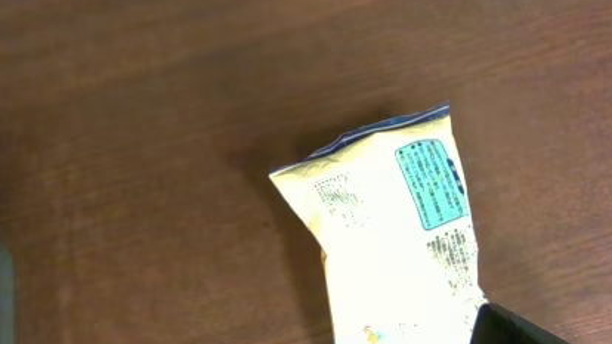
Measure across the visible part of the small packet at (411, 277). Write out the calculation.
Physical size: about 9.5 cm
Edges: (328, 296), (476, 264)
Apparent size = sqrt((476 - 328)^2 + (296 - 264)^2) = 151 px
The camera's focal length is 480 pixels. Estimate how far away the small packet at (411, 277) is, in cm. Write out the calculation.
Distance = focal length * physical size / apparent size = 480 * 9.5 / 151 = 30.2 cm
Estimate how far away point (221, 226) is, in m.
0.375
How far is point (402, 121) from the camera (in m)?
0.340
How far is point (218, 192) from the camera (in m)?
0.385
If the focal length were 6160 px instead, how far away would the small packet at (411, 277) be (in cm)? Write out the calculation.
Distance = focal length * physical size / apparent size = 6160 * 9.5 / 151 = 387.5 cm
